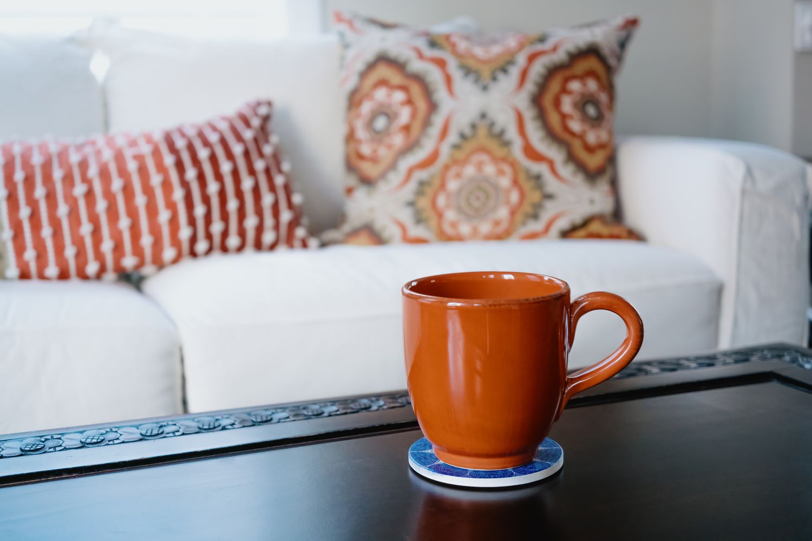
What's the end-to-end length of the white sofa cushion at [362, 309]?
0.65 m
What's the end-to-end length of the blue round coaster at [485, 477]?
0.10 m
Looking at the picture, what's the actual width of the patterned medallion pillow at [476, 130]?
0.40 m
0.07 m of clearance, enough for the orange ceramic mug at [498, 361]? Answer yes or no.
No
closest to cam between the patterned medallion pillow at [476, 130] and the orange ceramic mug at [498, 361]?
The orange ceramic mug
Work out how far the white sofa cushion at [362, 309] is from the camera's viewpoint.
1.43 m
